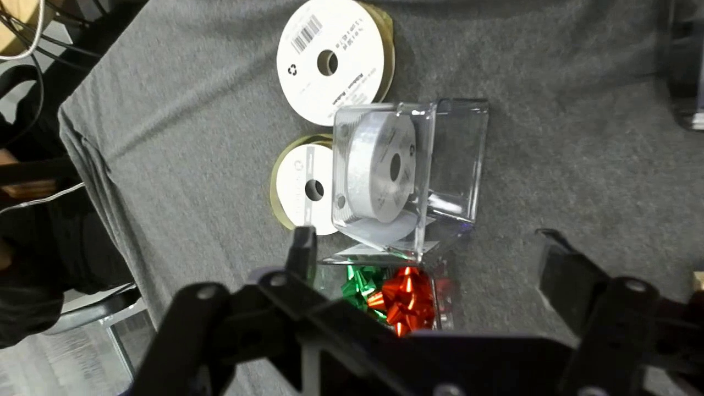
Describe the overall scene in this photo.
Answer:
A surface covered with grey cloth holds several ribbon spools, clear containers, and shiny red and green gift bows. One spool sits inside a clear container near the middle, and black gripper parts reach in from the bottom edge. Dark items and cables are visible off the left side of the cloth.
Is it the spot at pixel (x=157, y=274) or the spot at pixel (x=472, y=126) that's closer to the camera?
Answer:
the spot at pixel (x=472, y=126)
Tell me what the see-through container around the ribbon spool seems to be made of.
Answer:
It seems to be made of clear, hard plastic.
